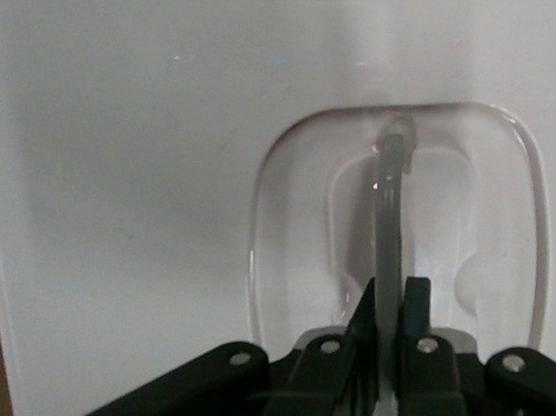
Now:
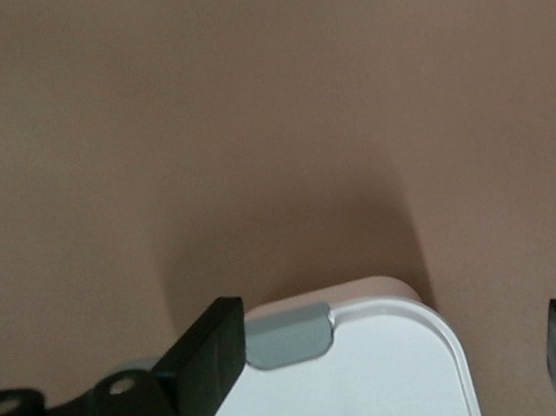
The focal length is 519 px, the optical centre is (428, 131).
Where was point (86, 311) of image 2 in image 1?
out of view
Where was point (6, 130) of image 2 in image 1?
out of view
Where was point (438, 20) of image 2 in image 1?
out of view
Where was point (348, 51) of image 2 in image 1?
out of view
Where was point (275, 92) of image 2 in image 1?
out of view
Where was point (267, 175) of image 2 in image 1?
out of view
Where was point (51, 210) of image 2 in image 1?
out of view
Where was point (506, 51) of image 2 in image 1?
out of view
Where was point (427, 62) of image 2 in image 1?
out of view
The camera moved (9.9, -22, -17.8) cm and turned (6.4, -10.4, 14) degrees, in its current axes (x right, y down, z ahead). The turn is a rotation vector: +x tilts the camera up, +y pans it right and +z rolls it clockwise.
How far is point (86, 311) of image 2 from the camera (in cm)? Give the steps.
Match in image 1: out of view, so can't triangulate
Estimated depth ≈ 51.7 cm
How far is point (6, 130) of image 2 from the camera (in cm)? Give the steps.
Match in image 1: out of view, so can't triangulate
Estimated depth ≈ 50.6 cm
